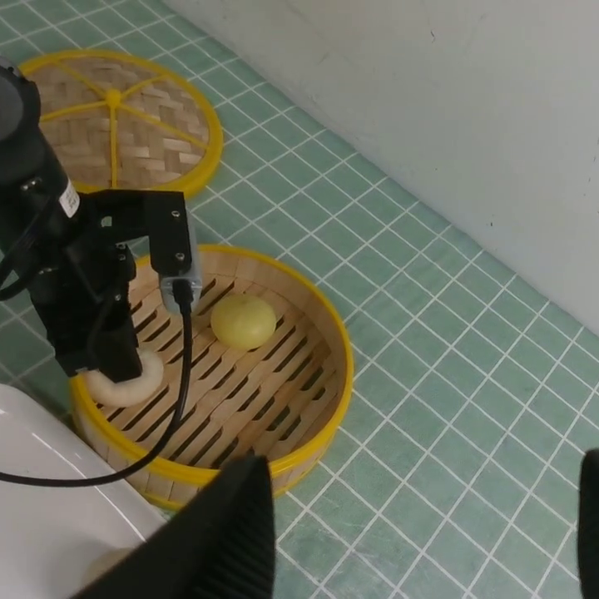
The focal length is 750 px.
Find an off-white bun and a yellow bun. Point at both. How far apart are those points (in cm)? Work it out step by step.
Off-white bun: at (114, 393), depth ≈ 56.9 cm
Yellow bun: at (243, 314), depth ≈ 64.2 cm
Offset across the image ≈ 10.1 cm
Depth offset = 64.2 - 56.9 = 7.3 cm
Total distance = √(offset across the image² + depth offset²) = √(10.1² + 7.3²) = 12.5 cm
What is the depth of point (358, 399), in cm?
71.4
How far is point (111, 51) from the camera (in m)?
0.863
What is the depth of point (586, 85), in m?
0.713
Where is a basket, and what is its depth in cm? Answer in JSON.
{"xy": [269, 392], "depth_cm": 64.9}
